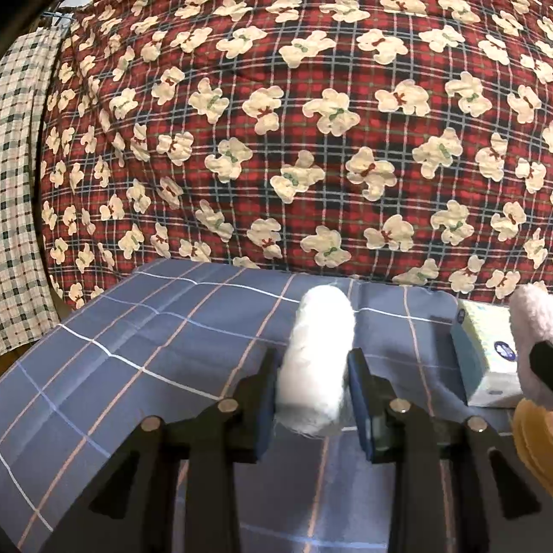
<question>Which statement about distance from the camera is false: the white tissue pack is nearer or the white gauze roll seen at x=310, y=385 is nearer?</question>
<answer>the white tissue pack is nearer</answer>
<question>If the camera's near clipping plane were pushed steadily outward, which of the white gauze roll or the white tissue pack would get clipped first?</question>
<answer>the white gauze roll</answer>
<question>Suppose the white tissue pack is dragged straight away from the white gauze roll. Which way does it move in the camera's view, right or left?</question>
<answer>right</answer>
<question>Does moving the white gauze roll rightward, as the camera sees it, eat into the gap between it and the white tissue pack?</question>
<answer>yes</answer>
